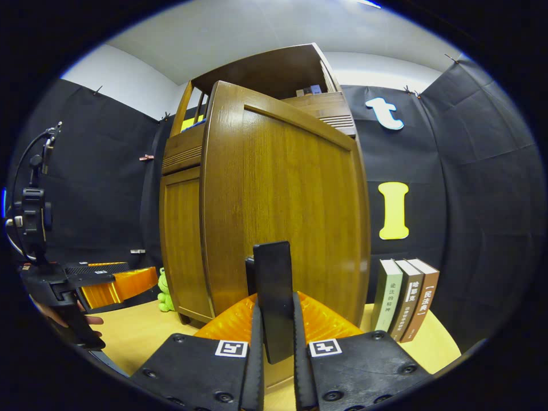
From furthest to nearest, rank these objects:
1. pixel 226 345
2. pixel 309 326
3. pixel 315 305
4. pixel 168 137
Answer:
pixel 168 137, pixel 315 305, pixel 309 326, pixel 226 345

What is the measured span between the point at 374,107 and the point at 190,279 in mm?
1274

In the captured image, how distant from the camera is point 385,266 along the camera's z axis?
0.423m

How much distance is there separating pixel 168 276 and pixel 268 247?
0.544 m

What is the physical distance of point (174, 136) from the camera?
1.677ft

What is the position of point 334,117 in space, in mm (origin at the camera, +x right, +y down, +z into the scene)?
(126, -212, 329)

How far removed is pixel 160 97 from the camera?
1.346 metres

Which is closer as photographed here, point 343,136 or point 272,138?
point 272,138

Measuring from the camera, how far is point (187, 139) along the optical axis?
48.4cm

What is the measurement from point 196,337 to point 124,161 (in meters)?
1.312

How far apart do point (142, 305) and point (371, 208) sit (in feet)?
4.061

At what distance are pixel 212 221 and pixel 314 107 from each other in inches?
14.23

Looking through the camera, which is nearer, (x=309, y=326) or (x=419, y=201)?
(x=309, y=326)

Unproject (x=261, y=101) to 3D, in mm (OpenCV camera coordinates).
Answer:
(-16, -146, 191)

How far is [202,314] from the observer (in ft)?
1.404

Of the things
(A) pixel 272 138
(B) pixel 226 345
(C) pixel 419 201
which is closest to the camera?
(B) pixel 226 345

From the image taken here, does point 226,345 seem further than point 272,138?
No

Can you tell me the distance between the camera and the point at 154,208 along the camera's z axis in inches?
39.79

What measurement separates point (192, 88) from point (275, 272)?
88.7cm

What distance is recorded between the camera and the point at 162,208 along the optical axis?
491mm

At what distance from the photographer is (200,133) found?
46.8 centimetres

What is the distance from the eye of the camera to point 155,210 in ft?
3.313

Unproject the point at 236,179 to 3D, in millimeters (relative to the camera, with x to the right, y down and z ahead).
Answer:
(-36, -28, 168)
